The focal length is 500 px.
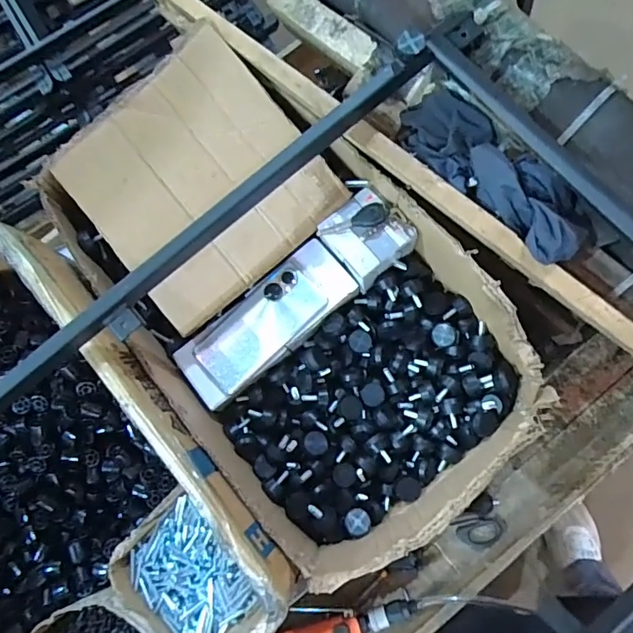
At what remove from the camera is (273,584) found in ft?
1.48

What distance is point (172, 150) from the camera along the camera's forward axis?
578 mm

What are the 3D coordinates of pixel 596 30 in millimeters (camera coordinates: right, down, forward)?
(768, -783, 1357)

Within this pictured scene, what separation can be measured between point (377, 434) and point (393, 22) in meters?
0.45

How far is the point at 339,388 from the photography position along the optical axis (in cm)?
59.7

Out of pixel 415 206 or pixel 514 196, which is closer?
pixel 514 196

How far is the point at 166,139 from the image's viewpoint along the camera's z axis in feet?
1.89

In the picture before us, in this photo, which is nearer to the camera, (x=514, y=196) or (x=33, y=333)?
(x=514, y=196)

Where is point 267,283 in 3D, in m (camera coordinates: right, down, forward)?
(-0.058, -0.039, 0.584)

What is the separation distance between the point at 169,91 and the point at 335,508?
0.51 metres

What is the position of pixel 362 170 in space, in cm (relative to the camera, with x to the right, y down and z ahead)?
(5.1, -16.4, 55.7)

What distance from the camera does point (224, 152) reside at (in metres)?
0.58

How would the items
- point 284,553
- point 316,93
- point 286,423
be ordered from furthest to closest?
1. point 286,423
2. point 316,93
3. point 284,553

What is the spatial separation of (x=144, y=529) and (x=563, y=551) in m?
0.97

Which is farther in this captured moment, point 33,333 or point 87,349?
point 33,333

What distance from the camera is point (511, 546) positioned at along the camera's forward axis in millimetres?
586

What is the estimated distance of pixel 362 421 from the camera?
575 millimetres

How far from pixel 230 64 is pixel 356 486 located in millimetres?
501

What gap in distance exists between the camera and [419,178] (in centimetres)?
50.1

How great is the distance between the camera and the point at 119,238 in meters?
0.58

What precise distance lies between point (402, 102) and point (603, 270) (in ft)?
0.92

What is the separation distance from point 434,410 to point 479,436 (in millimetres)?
56

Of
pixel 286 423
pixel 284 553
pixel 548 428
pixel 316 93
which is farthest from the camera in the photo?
pixel 548 428
